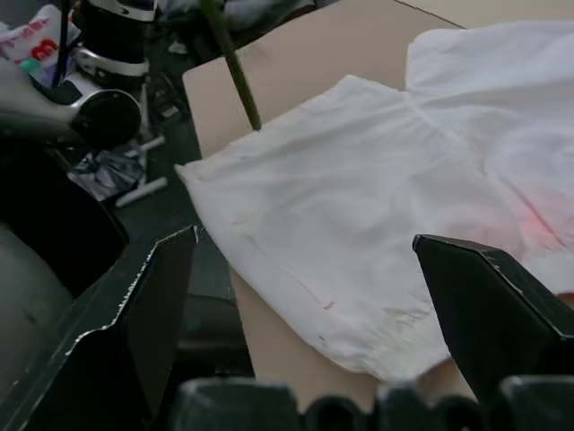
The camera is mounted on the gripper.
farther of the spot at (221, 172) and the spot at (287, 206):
the spot at (221, 172)
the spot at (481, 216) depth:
26.8 centimetres
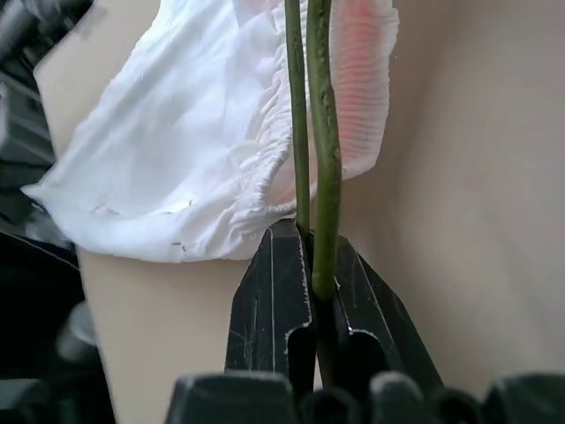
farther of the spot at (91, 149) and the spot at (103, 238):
the spot at (91, 149)
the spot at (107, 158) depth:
28.0 centimetres
